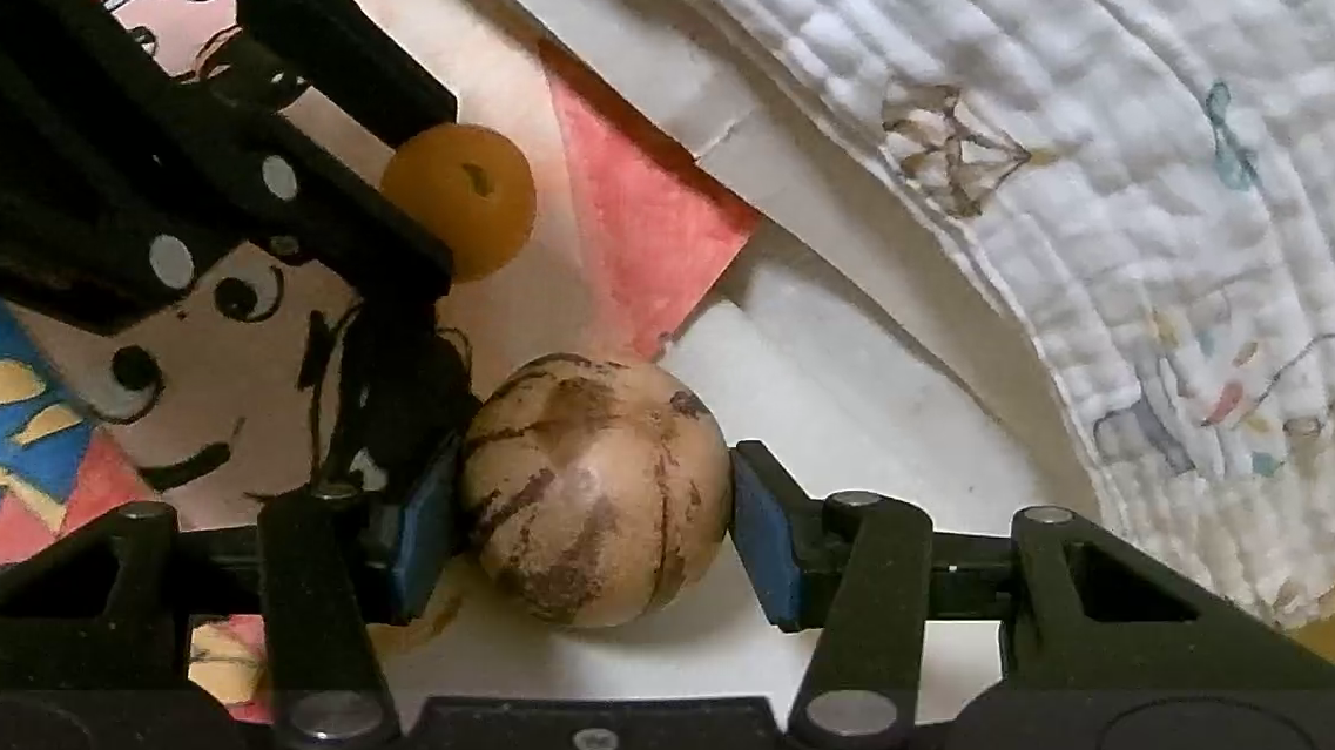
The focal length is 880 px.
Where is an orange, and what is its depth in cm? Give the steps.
Pixel: (470, 194)
Endpoints: (420, 132), (518, 254)
Span in pixels = √((518 − 420)² + (254 − 132)²) = 156 px
Real span ≈ 3.1 cm
Distance = focal length × real span ÷ span in pixels = 880 × 3.1 ÷ 156 = 17.5 cm
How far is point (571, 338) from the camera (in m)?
0.205
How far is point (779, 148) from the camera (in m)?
0.202
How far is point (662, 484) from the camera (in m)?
0.130
